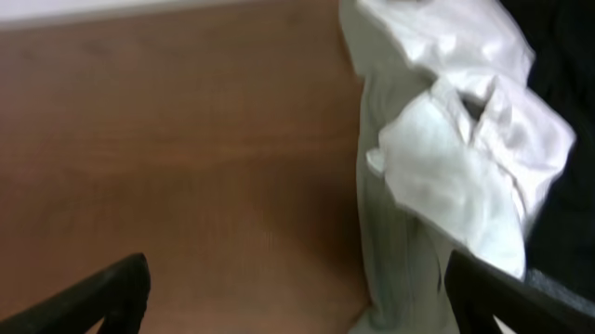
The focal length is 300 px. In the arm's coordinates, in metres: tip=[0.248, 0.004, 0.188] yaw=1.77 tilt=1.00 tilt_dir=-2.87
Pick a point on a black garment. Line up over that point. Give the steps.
Black garment: at (556, 21)
Spot straight below the gripper: (318, 327)
Error right in the picture ≈ 0.285 m
Error up in the picture ≈ 0.304 m
Picture right, in the arm's axes = (cos(yaw), sin(yaw)) = (cos(1.77), sin(1.77)) = (-0.198, 0.980)
Picture up, in the arm's axes = (-sin(yaw), cos(yaw)) = (-0.980, -0.198)
Move = error right × picture right + error up × picture up = 0.285 × (-0.198, 0.980) + 0.304 × (-0.980, -0.198) = (-0.354, 0.219) m
New position = tip + move = (0.248, 0.004) + (-0.354, 0.219) = (-0.106, 0.223) m
Distance to move = √((-0.354)² + 0.219²) = 0.416 m
Lined up to begin with (within 0.02 m)? 0.416 ≥ 0.02, so no
